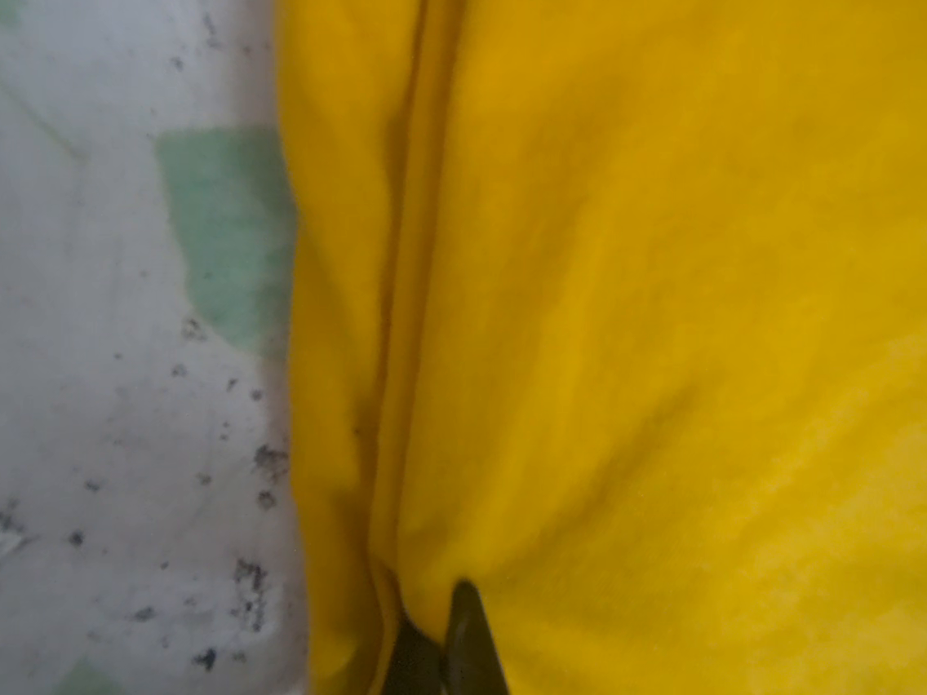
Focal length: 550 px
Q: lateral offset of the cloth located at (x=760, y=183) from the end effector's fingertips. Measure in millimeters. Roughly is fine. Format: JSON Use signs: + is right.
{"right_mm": 46}
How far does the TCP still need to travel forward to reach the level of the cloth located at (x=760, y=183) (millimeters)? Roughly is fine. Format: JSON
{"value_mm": 15}
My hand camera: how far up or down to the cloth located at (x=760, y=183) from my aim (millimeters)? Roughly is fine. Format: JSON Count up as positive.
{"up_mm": 68}
